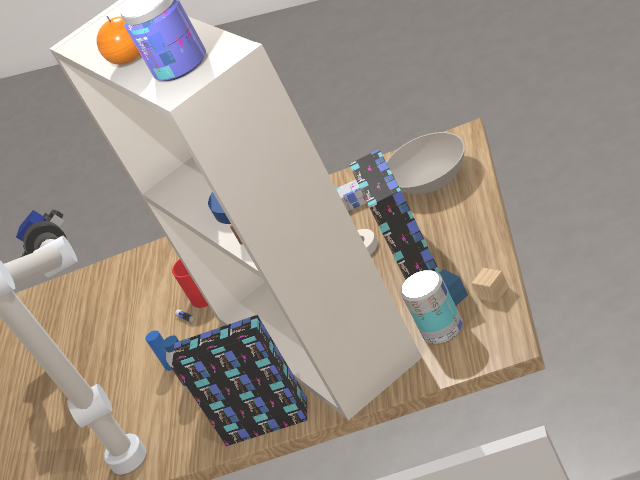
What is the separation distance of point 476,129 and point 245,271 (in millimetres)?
572

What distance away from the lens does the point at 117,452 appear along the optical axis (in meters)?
2.306

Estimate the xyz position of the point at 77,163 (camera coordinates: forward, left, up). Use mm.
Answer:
(5275, 969, 306)

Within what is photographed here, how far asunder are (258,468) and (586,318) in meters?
0.938

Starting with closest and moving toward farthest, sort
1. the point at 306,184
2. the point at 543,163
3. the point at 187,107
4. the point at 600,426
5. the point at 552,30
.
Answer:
the point at 187,107 → the point at 306,184 → the point at 600,426 → the point at 543,163 → the point at 552,30

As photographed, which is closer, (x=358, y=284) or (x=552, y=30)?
(x=358, y=284)

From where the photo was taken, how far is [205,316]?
2591 millimetres

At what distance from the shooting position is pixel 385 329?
85.55 inches

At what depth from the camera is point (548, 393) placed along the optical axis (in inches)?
127.65

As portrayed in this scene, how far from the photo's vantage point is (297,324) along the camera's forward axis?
6.800 ft

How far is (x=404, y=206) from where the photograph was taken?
90.52 inches

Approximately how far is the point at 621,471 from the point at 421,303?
1.019 metres

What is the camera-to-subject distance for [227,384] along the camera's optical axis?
218.2 centimetres

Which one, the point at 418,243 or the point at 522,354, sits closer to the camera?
the point at 522,354

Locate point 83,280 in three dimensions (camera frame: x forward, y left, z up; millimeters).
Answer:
(2886, 517, -89)

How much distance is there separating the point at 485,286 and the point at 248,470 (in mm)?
1415

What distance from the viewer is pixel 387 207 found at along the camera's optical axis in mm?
2293
